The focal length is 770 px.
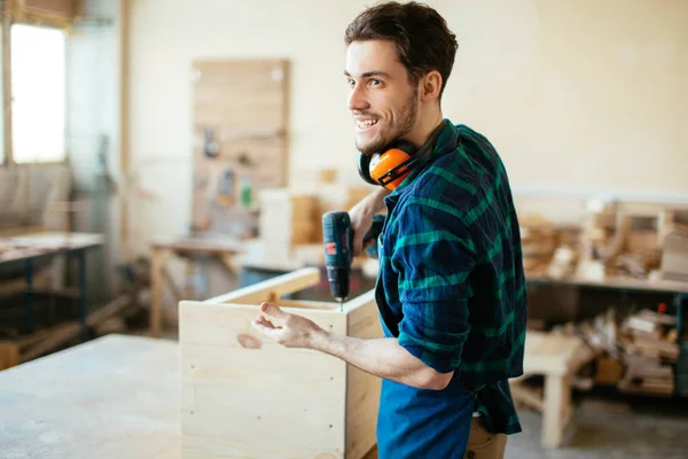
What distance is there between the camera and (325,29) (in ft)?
18.1

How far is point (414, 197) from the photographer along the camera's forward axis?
128 cm

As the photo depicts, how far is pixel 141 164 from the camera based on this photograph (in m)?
6.25

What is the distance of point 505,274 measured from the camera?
1431mm

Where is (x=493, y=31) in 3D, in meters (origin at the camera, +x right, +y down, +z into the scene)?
(0.98, -1.29, 5.05)

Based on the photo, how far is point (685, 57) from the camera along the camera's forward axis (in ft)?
15.5

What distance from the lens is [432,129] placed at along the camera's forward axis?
143cm

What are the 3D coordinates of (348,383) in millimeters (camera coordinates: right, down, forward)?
(8, 325, 1627)

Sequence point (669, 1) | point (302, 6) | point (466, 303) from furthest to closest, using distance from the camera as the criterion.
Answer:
point (302, 6), point (669, 1), point (466, 303)

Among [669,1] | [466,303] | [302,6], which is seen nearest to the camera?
[466,303]

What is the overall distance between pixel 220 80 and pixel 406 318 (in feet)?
15.9

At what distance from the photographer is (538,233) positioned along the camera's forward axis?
4770 millimetres

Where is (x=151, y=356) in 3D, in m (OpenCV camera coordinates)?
(-0.61, 0.40, 2.44)

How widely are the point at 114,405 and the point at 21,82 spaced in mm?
4045

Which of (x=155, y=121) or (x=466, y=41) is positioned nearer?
(x=466, y=41)

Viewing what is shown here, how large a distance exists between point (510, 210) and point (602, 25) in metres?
3.76

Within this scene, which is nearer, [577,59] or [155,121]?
[577,59]

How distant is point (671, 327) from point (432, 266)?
3.75 meters

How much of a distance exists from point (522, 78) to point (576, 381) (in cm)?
195

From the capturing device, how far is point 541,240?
15.7 feet

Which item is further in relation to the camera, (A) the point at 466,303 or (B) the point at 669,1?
(B) the point at 669,1

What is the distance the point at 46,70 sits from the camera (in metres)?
5.82

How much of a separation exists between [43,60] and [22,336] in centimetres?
209
